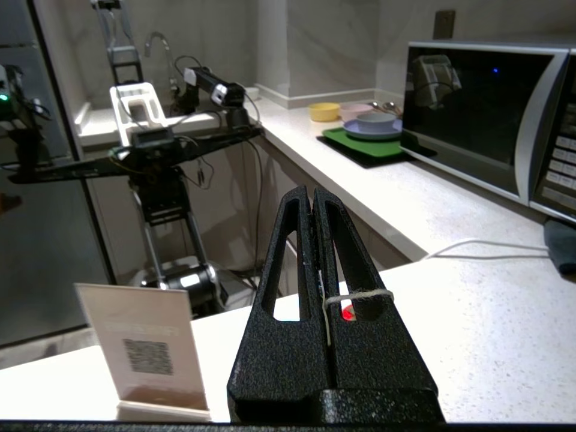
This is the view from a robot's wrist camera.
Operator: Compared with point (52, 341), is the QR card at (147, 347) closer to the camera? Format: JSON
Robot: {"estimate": true}
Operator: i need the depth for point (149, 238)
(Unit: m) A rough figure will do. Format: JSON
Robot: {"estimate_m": 1.26}
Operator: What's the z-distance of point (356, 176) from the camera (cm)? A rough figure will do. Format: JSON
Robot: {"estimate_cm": 93}
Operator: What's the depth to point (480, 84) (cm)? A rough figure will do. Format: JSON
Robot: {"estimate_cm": 72}
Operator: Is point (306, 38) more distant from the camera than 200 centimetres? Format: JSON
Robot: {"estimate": false}
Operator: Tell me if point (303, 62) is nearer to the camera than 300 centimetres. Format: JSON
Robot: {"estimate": true}
